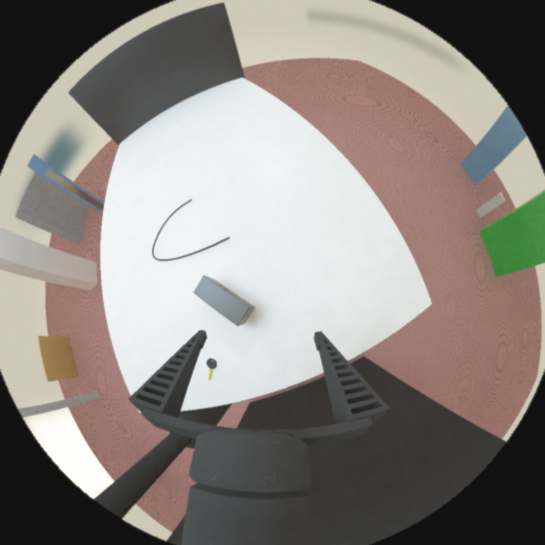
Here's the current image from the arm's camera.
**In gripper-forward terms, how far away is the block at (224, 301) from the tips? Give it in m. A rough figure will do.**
0.11

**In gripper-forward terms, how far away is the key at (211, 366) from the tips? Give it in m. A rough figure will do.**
0.08

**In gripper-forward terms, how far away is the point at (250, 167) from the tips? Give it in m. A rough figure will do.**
0.29

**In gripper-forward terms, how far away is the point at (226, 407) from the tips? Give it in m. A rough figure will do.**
0.11

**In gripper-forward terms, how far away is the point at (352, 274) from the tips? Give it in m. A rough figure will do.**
0.14

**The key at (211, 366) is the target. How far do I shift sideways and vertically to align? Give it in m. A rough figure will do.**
left: 0.10, down: 0.15

